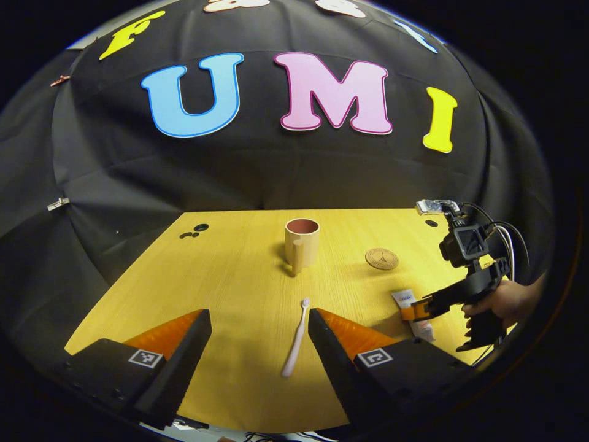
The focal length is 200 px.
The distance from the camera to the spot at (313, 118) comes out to 51 centimeters.
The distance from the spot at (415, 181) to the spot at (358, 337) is 76 centimeters.
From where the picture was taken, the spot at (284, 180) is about 64 centimeters away.
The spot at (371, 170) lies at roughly 63 centimeters from the camera.
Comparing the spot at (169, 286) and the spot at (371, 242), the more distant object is the spot at (371, 242).
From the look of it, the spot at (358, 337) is 10 centimeters from the camera.
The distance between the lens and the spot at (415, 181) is 66 centimeters.
